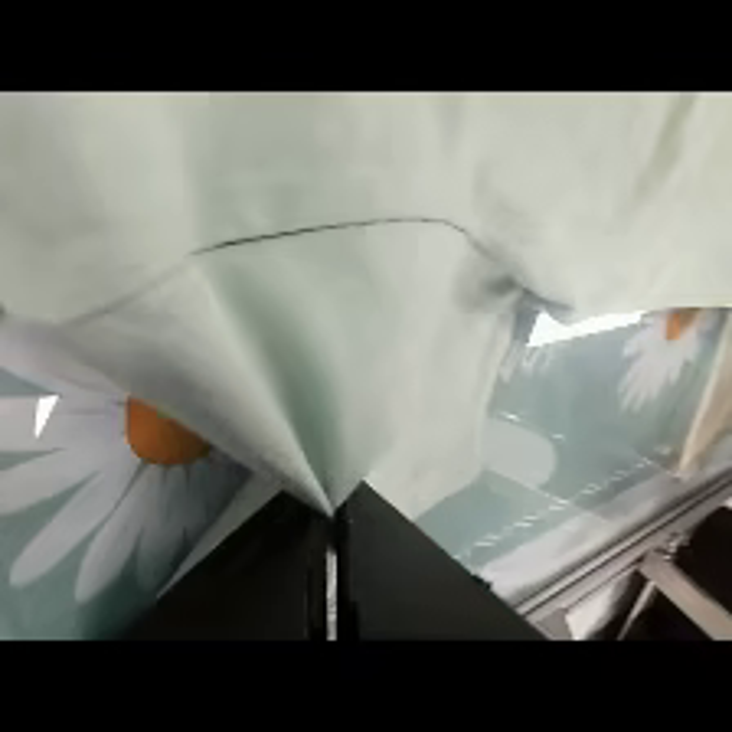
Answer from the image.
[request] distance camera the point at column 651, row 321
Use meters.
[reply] approximately 0.406 meters
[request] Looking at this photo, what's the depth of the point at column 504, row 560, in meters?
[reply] approximately 0.421 meters
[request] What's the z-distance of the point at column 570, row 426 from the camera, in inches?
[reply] approximately 15.7 inches
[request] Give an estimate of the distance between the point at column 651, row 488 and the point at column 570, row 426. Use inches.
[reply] approximately 7.7 inches
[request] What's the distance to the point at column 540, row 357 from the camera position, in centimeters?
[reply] approximately 33.8 centimeters
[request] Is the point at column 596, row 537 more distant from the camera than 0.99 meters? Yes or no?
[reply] no
